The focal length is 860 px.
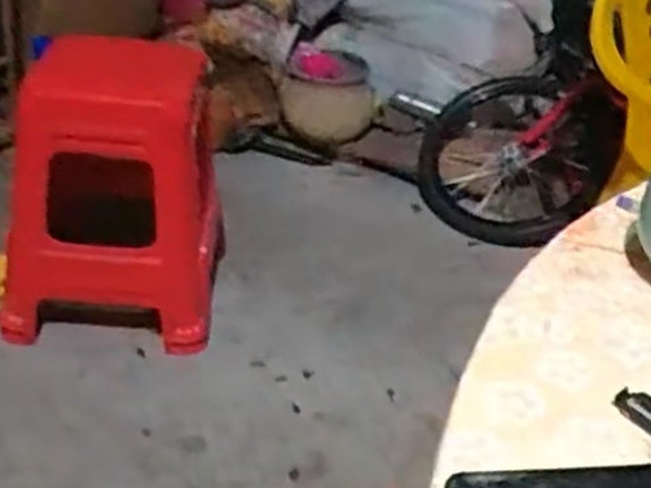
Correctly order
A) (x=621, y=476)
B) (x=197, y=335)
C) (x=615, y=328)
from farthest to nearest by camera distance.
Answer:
(x=197, y=335)
(x=615, y=328)
(x=621, y=476)

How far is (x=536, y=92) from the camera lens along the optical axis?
223.0cm

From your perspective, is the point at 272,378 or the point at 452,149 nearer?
the point at 272,378

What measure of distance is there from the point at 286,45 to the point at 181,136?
99.0cm

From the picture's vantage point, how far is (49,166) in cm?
146.5

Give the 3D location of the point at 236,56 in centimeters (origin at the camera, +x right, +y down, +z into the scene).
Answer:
(-24.9, -52.3, 237.5)

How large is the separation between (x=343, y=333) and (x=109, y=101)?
0.66 m

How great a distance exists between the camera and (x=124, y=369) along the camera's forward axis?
161.5 centimetres

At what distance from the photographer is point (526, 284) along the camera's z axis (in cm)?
58.6

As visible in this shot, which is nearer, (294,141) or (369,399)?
(369,399)

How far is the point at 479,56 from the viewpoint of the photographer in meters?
2.27

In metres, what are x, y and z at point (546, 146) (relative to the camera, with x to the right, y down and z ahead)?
(0.573, -0.251, 2.176)

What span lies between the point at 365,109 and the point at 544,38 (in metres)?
0.51

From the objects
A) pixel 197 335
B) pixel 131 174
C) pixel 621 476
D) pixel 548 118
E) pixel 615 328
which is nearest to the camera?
pixel 621 476

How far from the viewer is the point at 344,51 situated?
232.6 cm

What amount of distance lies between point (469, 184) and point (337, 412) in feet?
2.65

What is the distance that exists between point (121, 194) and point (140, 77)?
0.21 m

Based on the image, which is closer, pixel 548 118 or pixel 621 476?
pixel 621 476

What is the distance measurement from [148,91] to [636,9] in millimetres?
937

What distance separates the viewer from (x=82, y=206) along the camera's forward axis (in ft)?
4.94

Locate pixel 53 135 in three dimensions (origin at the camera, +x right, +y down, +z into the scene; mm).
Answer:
(-445, -179, 1426)

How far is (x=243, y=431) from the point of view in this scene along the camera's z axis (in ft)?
5.02

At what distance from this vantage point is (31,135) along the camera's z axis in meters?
1.42
